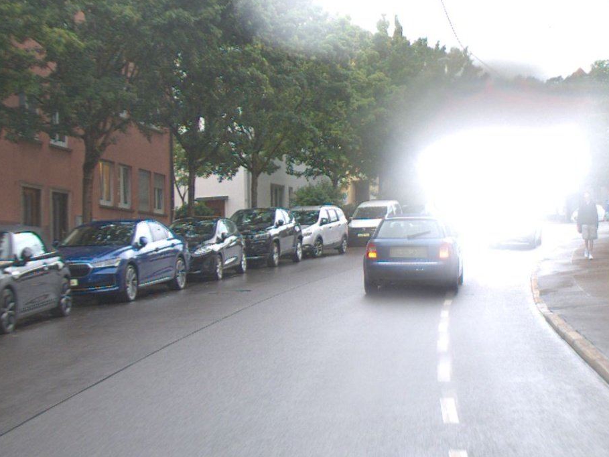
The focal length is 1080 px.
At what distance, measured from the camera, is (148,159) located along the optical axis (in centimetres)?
3860

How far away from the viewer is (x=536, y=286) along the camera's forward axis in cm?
2111

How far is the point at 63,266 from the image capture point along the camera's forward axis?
56.7 ft

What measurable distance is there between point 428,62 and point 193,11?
4000cm

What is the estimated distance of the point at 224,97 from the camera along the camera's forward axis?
31.8 metres

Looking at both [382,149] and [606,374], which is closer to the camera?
[606,374]

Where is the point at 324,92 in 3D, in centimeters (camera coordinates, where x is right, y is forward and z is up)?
(72, 3817, 456)

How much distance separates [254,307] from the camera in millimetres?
17460

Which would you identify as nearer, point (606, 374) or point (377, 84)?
point (606, 374)

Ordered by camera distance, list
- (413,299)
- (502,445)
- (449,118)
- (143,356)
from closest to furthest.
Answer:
(502,445)
(143,356)
(413,299)
(449,118)

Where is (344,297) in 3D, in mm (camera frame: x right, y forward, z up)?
(693, 18861, -1145)

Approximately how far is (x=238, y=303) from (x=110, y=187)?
18.8 metres

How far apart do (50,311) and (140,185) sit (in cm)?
2090

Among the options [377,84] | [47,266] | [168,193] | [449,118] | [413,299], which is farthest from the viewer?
[449,118]

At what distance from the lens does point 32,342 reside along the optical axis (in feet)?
45.3

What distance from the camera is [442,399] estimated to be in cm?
905

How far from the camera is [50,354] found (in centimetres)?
1232

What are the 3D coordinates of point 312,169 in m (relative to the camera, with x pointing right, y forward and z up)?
(0.41, 51.48, 2.70)

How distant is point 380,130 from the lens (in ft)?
155

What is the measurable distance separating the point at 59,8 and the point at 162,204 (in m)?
22.1

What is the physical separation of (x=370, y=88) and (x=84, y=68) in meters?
25.4

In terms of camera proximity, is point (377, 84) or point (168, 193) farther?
point (377, 84)

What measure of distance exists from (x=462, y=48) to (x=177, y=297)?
150ft
